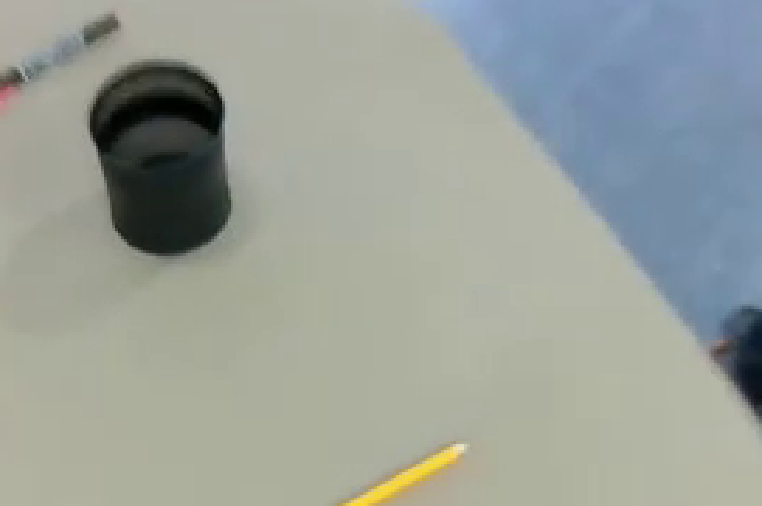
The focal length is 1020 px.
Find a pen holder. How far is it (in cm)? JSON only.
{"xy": [156, 113], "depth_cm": 63.1}
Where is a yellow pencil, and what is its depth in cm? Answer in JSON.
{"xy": [448, 456], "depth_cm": 60.4}
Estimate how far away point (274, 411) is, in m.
0.618
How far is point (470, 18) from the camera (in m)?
1.932
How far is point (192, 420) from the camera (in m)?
0.616
